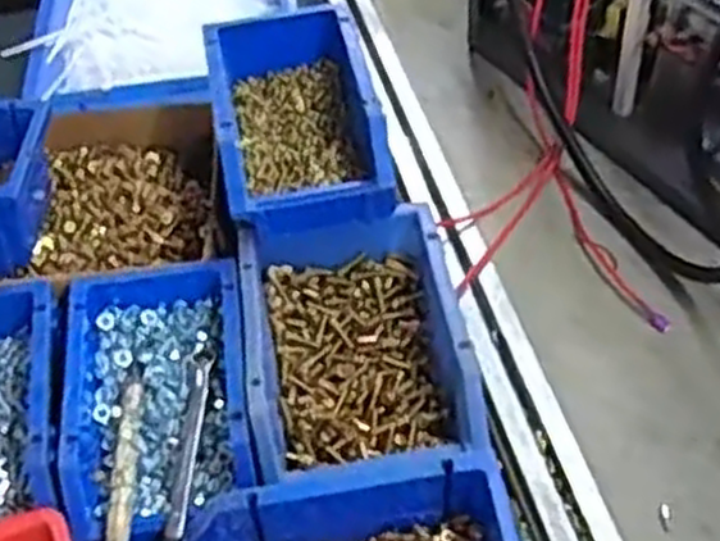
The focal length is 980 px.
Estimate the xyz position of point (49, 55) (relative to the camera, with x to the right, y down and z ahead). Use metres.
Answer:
(-0.240, -0.166, 0.754)

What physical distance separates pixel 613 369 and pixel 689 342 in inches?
2.24

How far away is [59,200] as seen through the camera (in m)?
0.68

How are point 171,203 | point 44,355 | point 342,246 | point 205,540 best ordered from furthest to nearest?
point 171,203 → point 342,246 → point 44,355 → point 205,540

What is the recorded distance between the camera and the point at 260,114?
66.6cm

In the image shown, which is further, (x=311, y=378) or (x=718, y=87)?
(x=718, y=87)

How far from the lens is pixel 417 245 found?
62.3 centimetres

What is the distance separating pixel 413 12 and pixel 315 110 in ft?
1.11

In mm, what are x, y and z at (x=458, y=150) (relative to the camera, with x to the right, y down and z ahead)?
(79, -97, 799)

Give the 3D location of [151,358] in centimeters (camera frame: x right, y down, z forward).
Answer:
(-12.4, 5.2, 58.0)

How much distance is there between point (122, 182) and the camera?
68.9 cm

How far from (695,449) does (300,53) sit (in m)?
0.36

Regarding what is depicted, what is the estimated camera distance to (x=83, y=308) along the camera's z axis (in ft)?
1.89

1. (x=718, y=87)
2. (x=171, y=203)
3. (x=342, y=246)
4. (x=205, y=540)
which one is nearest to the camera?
(x=205, y=540)

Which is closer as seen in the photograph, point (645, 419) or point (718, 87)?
point (645, 419)

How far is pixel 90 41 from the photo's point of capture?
2.601 feet

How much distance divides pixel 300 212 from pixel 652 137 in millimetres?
352

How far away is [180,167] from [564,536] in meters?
0.37

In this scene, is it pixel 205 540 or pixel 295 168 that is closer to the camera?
pixel 205 540

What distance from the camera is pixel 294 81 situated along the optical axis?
677mm

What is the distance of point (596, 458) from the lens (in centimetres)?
59.5

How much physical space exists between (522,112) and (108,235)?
1.199ft

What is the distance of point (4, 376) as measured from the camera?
58.9 centimetres
